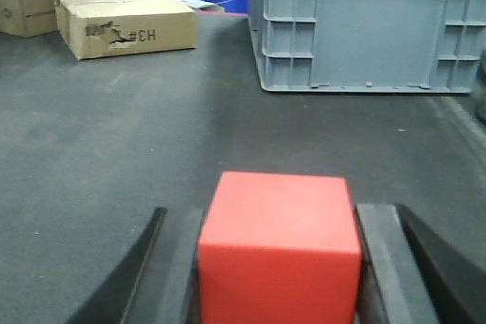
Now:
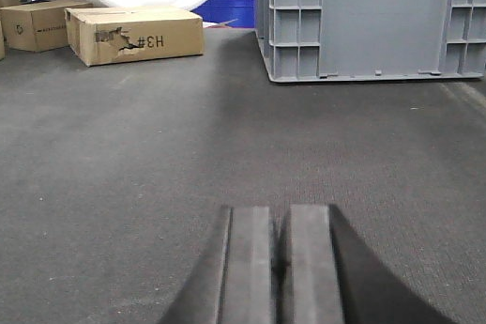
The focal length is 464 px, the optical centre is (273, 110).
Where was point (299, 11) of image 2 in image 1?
[293, 23]
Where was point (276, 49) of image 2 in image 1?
[269, 59]
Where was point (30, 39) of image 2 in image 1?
[18, 24]
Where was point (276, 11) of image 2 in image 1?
[270, 22]
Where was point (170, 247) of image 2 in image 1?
hidden
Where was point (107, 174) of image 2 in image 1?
[100, 203]
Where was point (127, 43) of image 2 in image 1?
[118, 37]
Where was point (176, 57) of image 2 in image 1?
[168, 51]
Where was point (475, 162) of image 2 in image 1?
[455, 201]
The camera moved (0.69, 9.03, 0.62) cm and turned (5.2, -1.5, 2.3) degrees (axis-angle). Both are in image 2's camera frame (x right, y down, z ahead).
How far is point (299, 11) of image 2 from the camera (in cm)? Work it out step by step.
Match in image 1: (293, 23)
Lens distortion: small
With the camera's turn undone = (293, 23) rotated by (-5.2, 1.5, -2.3) degrees = (302, 65)
Shift in y = 65 - 11 = 54 px
Pixels from centre = 65 - 110 = -45 px
Depth = (focal length * move down - pixels from centre * move ahead) / shift = (464 * 9.03 - (-45) * 0.62) / 54 = (4189.92 - (-27.9)) / 54 = 4217.82 / 54 = 78.1 cm
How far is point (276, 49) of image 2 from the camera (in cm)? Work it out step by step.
Match in image 1: (269, 59)
Lens distortion: small
With the camera's turn undone = (269, 59) rotated by (-5.2, 1.5, -2.3) degrees = (280, 101)
Shift in y = 101 - 49 = 52 px
Pixels from centre = 101 - 110 = -9 px
Depth = (focal length * move down - pixels from centre * move ahead) / shift = (464 * 9.03 - (-9) * 0.62) / 52 = (4189.92 - (-5.58)) / 52 = 4195.5 / 52 = 80.7 cm
